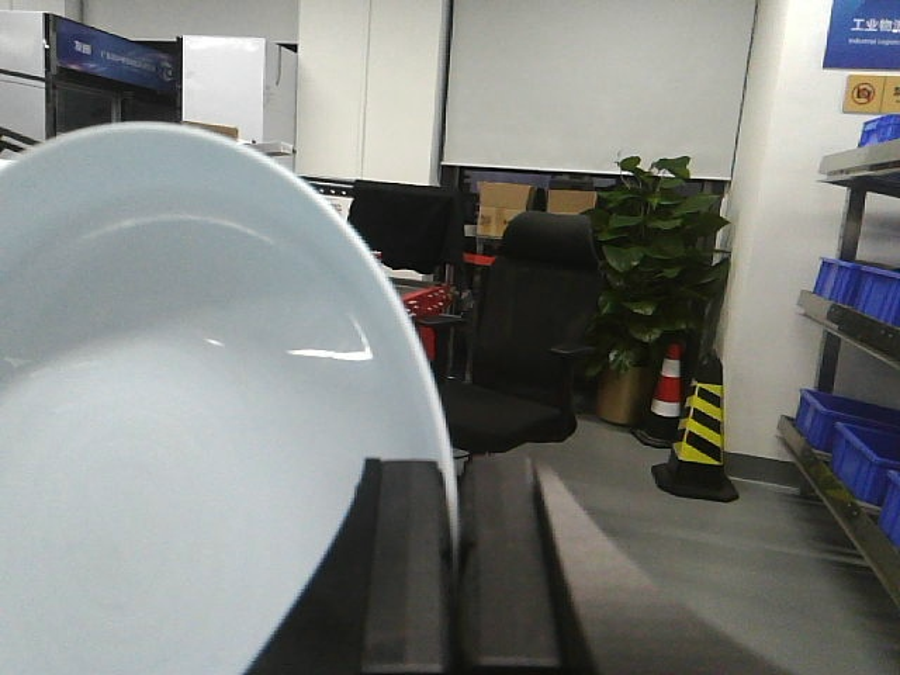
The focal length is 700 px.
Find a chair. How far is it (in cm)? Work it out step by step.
Location: (519, 338)
Edges: (473, 324), (588, 346)
Size in the image = √((588 - 473)² + (346 - 324)²) = 117 px
True size ≈ 43.1 cm
Distance from the camera = focal length · true size / size in the image = 700 · 43.1 / 117 = 257.9 cm
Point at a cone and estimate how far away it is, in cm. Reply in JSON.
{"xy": [699, 436], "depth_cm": 270.9}
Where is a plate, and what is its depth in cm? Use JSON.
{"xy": [183, 421], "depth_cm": 16.3}
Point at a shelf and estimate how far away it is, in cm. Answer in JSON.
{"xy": [852, 238], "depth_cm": 247.8}
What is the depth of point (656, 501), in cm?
260.3
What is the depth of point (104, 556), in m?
0.156
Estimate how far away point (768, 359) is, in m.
2.760
